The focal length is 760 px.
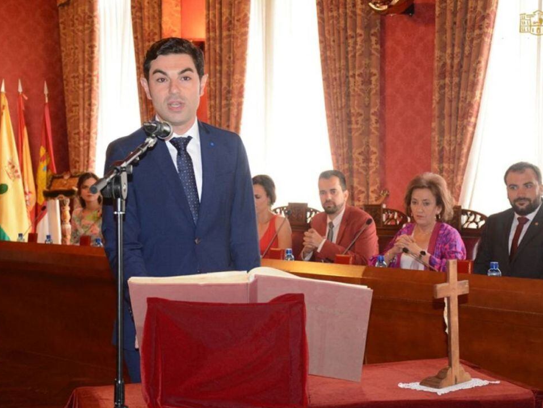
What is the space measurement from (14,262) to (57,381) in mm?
878

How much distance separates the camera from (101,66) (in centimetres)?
899

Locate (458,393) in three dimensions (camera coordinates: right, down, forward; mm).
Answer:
(449, 455, 1836)

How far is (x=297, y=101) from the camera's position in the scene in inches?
292

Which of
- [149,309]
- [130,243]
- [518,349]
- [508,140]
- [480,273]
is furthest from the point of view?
[508,140]

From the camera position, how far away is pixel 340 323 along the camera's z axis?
165 centimetres

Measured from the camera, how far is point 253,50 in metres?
7.66

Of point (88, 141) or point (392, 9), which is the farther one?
point (88, 141)

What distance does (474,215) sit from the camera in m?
5.16

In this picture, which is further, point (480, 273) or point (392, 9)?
point (392, 9)

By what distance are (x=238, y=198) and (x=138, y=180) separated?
276mm

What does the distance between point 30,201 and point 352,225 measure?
5.12 meters

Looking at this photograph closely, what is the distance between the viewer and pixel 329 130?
6.90 metres

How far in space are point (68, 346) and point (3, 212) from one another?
4.08 meters

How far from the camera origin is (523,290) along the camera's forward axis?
2.61 m

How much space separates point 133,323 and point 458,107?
4.64 m

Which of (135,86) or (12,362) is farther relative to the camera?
(135,86)

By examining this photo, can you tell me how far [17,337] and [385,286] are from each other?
294 centimetres

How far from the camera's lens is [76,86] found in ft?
29.3

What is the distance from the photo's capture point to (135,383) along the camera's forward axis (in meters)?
1.93

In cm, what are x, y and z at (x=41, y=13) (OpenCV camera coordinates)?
(-272, -225, 899)

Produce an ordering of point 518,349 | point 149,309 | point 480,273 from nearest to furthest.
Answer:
point 149,309 → point 518,349 → point 480,273

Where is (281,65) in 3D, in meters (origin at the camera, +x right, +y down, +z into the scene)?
(0.10, -1.37, 7.54)
